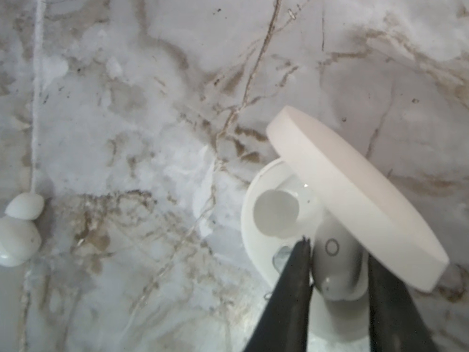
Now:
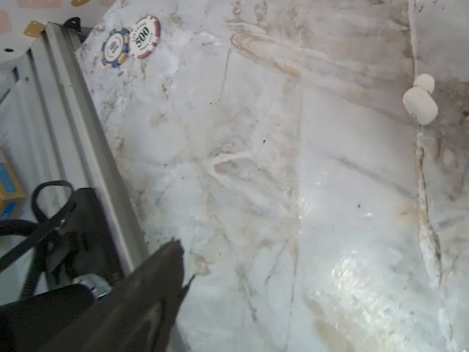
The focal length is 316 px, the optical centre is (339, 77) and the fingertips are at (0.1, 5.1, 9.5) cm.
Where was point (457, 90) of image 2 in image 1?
[72, 206]
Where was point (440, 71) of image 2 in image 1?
[57, 182]
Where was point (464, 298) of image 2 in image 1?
out of view
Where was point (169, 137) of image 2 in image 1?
out of view
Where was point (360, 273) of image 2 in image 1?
out of view
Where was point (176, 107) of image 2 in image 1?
out of view
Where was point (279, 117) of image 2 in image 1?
out of view
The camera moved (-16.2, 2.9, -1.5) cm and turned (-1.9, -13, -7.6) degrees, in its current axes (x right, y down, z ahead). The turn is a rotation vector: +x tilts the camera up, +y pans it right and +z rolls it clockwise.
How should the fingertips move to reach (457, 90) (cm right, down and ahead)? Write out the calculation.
Same point in image 1: (72, 206)
Lens distortion: small
With the camera's turn undone = (72, 206) rotated by (1.9, 13, 7.6) degrees = (167, 150)
Parallax in x = 167 - 457 = -290 px
Pixels from centre = 167 - 339 = -172 px
Depth = (focal length × move right - pixels from centre × move ahead) / parallax = (316 × (-16.2) - (-172) × (-1.5)) / (-290) = (-5119.2 - 258) / (-290) = -5377.2 / (-290) = 18.5 cm
Right of the camera = (x - centre x) × depth / focal length = (457 - 339) × 18.5 / 316 = 6.9 cm
Down from the camera = (y - centre y) × depth / focal length = (90 - 77) × 18.5 / 316 = 0.8 cm
From the fingertips = (right, down, depth) - fingertips = (6.9, 0.8, 18.5) - (0.1, 5.1, 9.5) = (6.8, -4.3, 9.0) cm
Between the fingers? no
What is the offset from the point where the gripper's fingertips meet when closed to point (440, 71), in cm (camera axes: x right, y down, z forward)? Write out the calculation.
Same point in image 1: (57, 182)
Lens distortion: small
With the camera's turn undone = (57, 182) rotated by (1.9, 13, 7.6) degrees = (159, 128)
Parallax in x = 159 - 440 = -281 px
Pixels from centre = 159 - 339 = -180 px
Depth = (focal length × move right - pixels from centre × move ahead) / parallax = (316 × (-16.2) - (-180) × (-1.5)) / (-281) = (-5119.2 - 270) / (-281) = -5389.2 / (-281) = 19.2 cm
Right of the camera = (x - centre x) × depth / focal length = (440 - 339) × 19.2 / 316 = 6.1 cm
Down from the camera = (y - centre y) × depth / focal length = (71 - 77) × 19.2 / 316 = -0.4 cm
From the fingertips = (right, down, depth) - fingertips = (6.1, -0.4, 19.2) - (0.1, 5.1, 9.5) = (6.0, -5.5, 9.7) cm
Between the fingers? no
